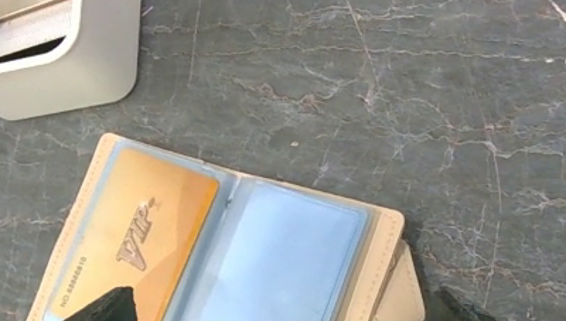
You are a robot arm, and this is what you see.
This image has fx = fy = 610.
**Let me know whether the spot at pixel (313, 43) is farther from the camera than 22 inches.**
no

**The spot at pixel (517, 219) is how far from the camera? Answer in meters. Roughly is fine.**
Roughly 0.24 meters from the viewpoint.

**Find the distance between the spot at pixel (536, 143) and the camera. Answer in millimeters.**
I'd estimate 251 millimeters.

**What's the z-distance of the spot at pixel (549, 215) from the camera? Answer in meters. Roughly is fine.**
About 0.24 meters.

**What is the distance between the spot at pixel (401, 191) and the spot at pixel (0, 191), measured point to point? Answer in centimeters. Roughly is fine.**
The distance is about 21 centimeters.

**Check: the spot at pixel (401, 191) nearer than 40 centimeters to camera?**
yes

